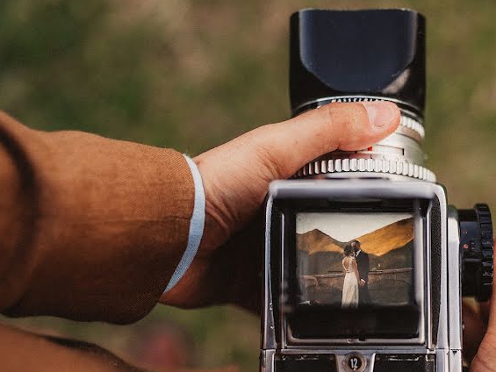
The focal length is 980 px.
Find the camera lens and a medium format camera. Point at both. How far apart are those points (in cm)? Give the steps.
Camera lens: at (363, 77), depth ≈ 49.9 cm
Medium format camera: at (364, 259), depth ≈ 45.4 cm
Difference across the image ≈ 9.3 cm
Depth difference = 49.9 - 45.4 = 4.5 cm
Distance = sqrt(difference across the image^2 + depth difference^2) = sqrt(9.3^2 + 4.5^2) = 10.3 cm
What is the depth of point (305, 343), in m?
0.47
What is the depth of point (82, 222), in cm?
43.2
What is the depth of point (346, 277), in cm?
45.2
